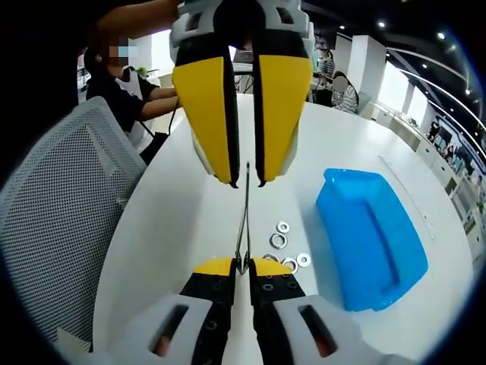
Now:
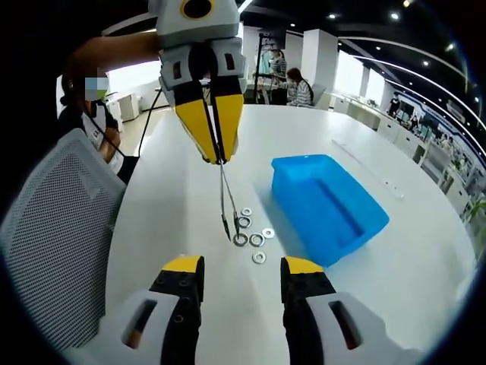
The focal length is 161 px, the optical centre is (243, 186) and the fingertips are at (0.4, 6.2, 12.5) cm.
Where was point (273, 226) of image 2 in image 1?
[311, 253]
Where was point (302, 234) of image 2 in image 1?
[341, 269]
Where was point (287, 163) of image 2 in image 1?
[340, 177]
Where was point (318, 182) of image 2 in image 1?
[366, 206]
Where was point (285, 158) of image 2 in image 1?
[339, 170]
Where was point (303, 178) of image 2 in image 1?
[353, 198]
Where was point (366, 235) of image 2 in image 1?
[405, 285]
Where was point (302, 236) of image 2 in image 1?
[341, 272]
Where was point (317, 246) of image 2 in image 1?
[355, 288]
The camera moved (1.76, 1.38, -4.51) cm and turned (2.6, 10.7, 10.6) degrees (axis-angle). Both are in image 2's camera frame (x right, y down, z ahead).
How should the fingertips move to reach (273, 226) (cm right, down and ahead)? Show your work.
In image 1: (311, 253)
Lens distortion: too large to triangulate
Depth by eye ≈ 20.9 cm
Right of the camera ≈ 4.0 cm
Down from the camera ≈ 5.5 cm
From the fingertips = (right, down, depth) - fingertips = (4.0, 5.5, 20.9) - (0.4, 6.2, 12.5) = (3.6, -0.7, 8.4) cm
Between the fingers? no
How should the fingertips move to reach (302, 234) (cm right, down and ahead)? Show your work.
In image 1: (341, 269)
Lens distortion: too large to triangulate
Depth by eye ≈ 18.8 cm
Right of the camera ≈ 7.5 cm
Down from the camera ≈ 6.2 cm
From the fingertips = (right, down, depth) - fingertips = (7.5, 6.2, 18.8) - (0.4, 6.2, 12.5) = (7.1, 0.0, 6.3) cm
Between the fingers? no
